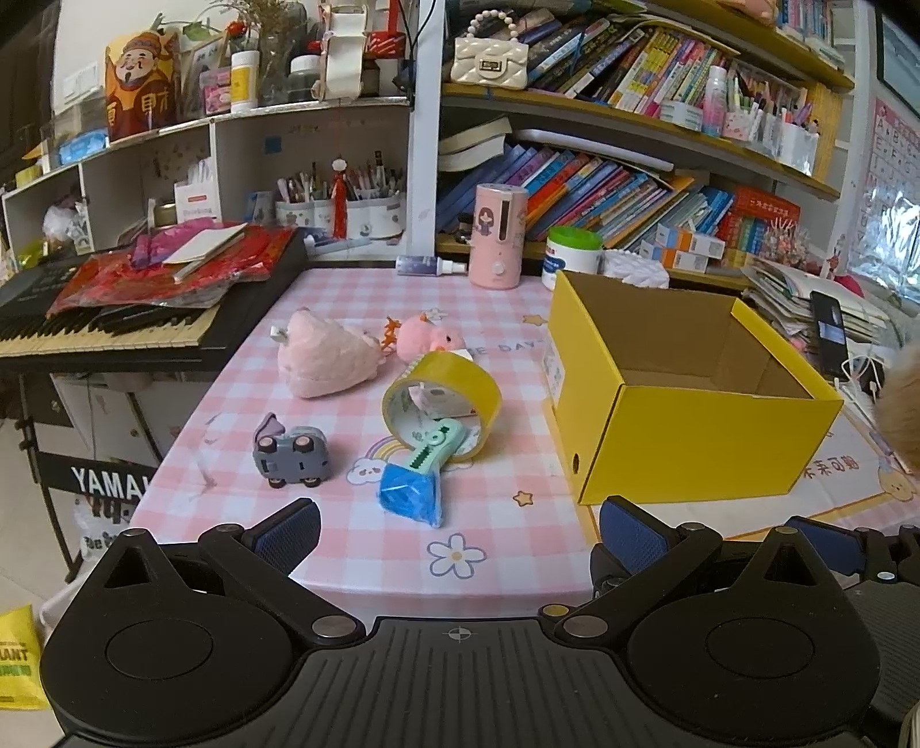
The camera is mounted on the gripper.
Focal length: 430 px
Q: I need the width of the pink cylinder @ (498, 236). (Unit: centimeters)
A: It measures about 8.1 cm.
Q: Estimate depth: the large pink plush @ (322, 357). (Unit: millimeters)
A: Estimated at 379 mm.
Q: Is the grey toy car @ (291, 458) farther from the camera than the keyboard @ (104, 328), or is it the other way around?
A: The keyboard is farther.
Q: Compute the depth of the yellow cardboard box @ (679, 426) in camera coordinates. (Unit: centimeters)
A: Estimated at 27.7 cm.
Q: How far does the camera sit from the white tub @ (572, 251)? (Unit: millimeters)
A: Roughly 628 mm.
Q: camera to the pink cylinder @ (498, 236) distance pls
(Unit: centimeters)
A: The pink cylinder @ (498, 236) sits about 61.8 cm away.
